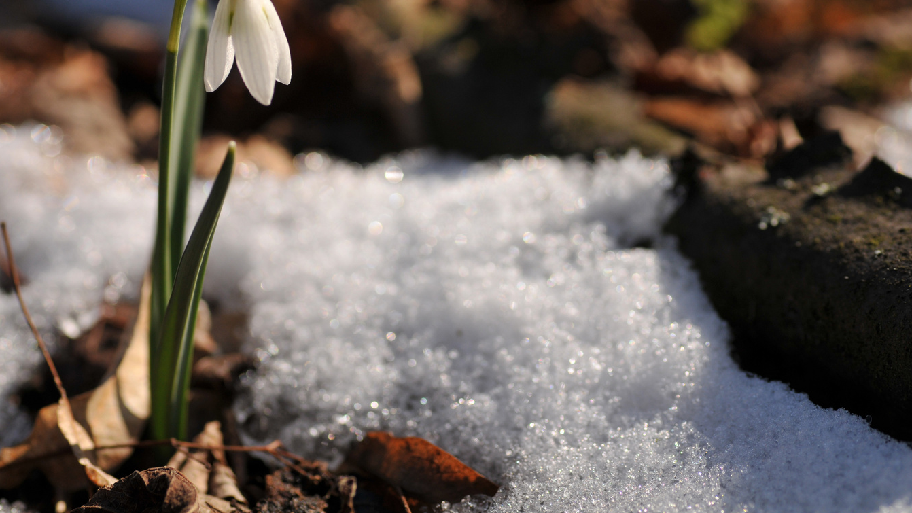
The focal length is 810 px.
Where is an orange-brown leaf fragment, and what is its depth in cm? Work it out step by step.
Location: (88, 422)
Edges: (15, 486), (149, 287)
Apparent size = sqrt((149 - 15)^2 + (486 - 287)^2) = 240 px
Actual size: about 5.0 cm
Depth = focal length * actual size / apparent size = 810 * 5.0 / 240 = 16.9 cm
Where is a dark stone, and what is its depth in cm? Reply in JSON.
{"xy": [828, 282], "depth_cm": 16.4}
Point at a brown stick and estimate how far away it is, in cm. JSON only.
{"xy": [131, 444], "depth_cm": 16.2}
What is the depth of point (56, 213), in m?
0.237
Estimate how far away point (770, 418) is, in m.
0.158
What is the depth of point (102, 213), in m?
0.237
